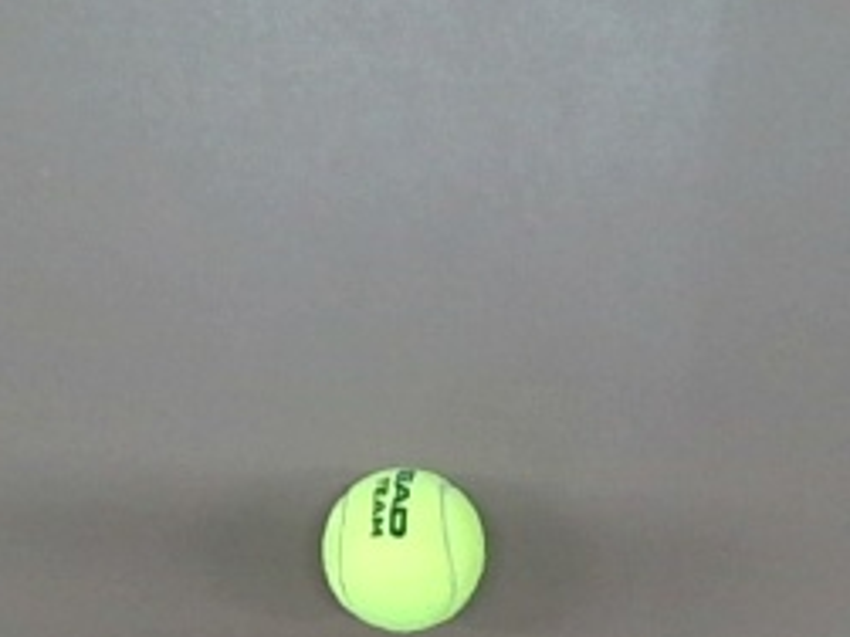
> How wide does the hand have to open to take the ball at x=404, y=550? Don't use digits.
six centimetres
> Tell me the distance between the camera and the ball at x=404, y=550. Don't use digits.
fifty centimetres
